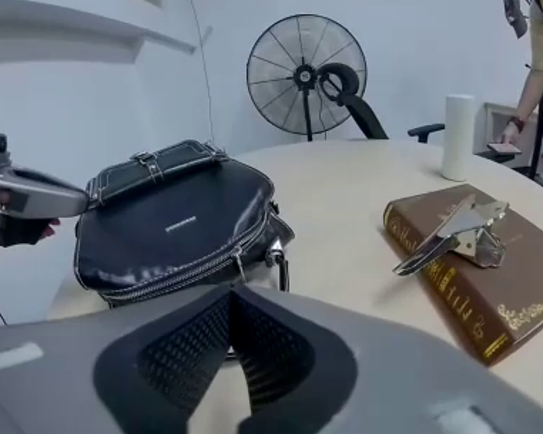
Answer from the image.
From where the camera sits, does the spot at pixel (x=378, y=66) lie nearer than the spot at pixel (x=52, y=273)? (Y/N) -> N
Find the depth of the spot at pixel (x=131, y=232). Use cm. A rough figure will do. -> 21
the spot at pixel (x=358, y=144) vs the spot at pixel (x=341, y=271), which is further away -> spot at pixel (x=358, y=144)
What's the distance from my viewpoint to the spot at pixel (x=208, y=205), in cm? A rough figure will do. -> 27
